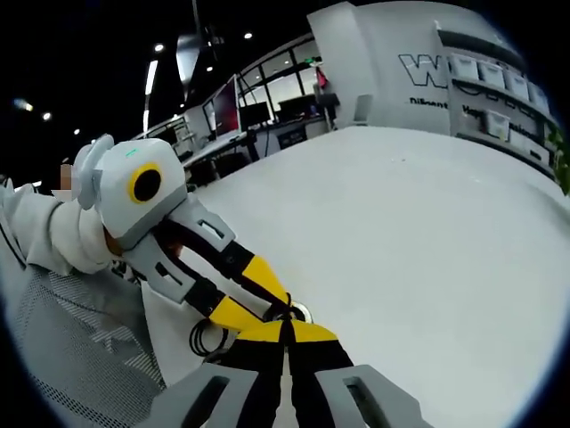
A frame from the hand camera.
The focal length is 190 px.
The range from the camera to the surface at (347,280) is 0.169 metres.
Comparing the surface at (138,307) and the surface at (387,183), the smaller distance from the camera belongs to the surface at (138,307).
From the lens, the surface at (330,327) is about 0.136 metres away.
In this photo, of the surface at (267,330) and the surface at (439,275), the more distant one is the surface at (439,275).
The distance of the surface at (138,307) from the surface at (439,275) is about 0.382 metres.
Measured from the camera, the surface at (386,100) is 1.367 metres away.
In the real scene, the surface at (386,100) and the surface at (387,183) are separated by 1.764 metres, point to point.
